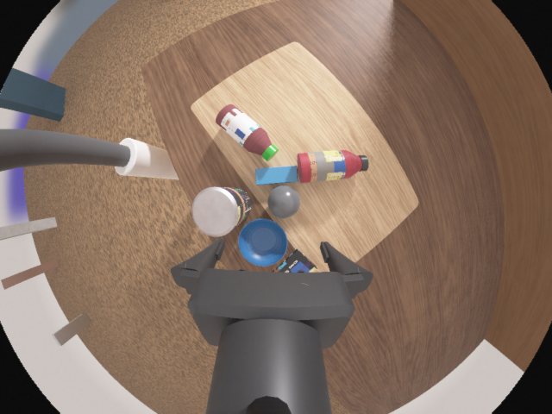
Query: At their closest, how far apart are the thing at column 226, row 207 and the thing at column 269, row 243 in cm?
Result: Approx. 0.9 cm.
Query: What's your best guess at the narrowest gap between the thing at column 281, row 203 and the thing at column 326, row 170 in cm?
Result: Approx. 1.6 cm.
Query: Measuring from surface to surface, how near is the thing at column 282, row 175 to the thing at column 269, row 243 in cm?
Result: Approx. 6.0 cm.
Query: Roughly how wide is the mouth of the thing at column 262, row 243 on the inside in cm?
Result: Approx. 8.6 cm.
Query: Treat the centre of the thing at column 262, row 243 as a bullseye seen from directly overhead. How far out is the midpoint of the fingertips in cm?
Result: Approx. 5.1 cm.
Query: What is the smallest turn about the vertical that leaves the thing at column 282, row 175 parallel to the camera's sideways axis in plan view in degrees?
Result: Approx. 5 degrees.
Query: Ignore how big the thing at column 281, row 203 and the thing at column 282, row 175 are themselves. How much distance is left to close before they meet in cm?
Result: Approx. 0.7 cm.
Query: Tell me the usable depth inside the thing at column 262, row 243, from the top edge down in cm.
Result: Approx. 2.8 cm.
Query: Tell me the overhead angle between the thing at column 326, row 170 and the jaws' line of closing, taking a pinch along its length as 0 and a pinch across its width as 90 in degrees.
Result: Approx. 9 degrees.
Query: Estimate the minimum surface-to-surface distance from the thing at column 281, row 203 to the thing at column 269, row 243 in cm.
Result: Approx. 0.9 cm.
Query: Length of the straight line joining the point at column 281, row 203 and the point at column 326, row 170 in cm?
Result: Approx. 9.2 cm.
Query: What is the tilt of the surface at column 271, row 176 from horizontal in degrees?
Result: Approx. 0 degrees.
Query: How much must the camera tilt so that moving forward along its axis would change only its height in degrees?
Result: Approx. 5 degrees.
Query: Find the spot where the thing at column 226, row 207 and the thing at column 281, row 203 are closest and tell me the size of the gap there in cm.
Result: Approx. 3.3 cm.
